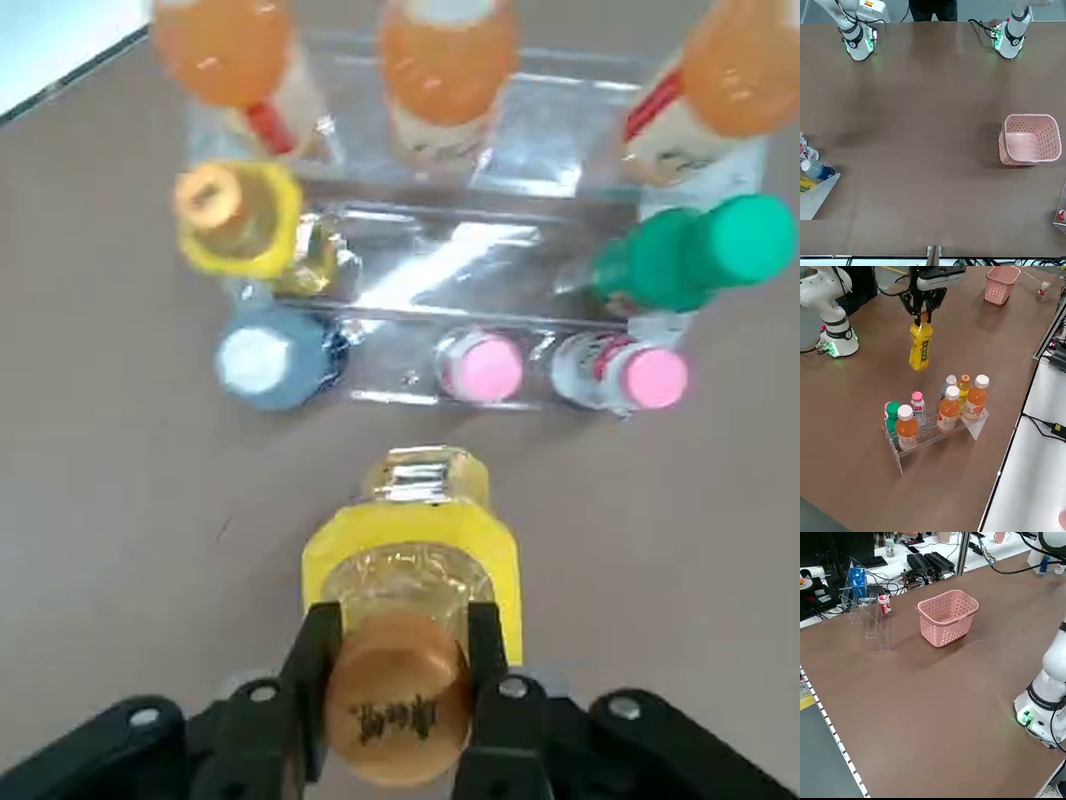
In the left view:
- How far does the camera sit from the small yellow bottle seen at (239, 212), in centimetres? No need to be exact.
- Approximately 30 centimetres.
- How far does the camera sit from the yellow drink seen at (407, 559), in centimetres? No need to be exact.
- Approximately 16 centimetres.
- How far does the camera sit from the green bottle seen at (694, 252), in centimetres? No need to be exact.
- Approximately 33 centimetres.
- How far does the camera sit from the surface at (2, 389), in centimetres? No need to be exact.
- Approximately 63 centimetres.
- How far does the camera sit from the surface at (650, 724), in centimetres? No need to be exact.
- Approximately 9 centimetres.
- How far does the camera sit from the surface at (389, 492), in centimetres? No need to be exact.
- Approximately 20 centimetres.
